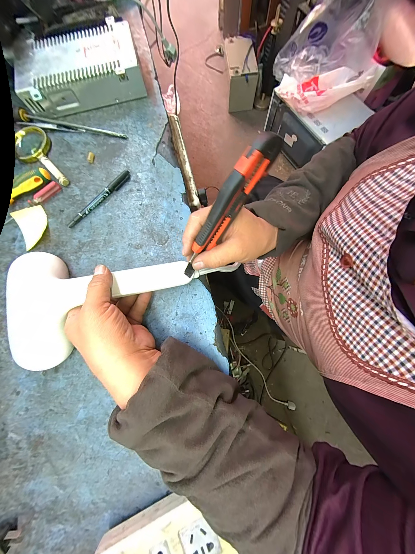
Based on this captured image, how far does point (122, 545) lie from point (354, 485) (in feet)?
0.802

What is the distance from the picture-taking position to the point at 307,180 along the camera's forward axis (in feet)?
0.941

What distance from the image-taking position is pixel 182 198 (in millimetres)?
331

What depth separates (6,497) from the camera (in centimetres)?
24.8

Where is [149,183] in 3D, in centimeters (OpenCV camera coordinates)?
(-10.3, -16.6, 33.9)

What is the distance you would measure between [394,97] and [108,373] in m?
1.725

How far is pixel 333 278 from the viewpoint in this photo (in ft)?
0.724

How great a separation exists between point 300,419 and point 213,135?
1.792m

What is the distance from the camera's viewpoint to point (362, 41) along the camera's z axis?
88.4 centimetres

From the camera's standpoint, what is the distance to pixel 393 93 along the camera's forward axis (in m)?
1.013

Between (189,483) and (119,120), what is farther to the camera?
(119,120)

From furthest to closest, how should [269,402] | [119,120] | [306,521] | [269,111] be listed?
[269,111], [269,402], [119,120], [306,521]

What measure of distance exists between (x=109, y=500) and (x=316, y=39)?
5.812 ft

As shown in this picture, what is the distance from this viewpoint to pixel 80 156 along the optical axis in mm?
353

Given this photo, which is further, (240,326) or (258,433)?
(240,326)

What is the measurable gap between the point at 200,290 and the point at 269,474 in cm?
21.2

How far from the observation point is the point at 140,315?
0.913 feet

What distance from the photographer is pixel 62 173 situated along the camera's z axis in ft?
1.112

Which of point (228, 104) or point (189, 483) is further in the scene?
point (228, 104)

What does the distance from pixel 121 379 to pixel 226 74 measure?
1.930 meters

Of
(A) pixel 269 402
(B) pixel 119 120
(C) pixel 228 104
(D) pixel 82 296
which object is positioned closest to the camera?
(D) pixel 82 296

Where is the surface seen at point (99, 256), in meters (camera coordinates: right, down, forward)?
(-0.176, -0.033, 0.312)

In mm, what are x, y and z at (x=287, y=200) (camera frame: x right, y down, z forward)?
(116, -111, 279)
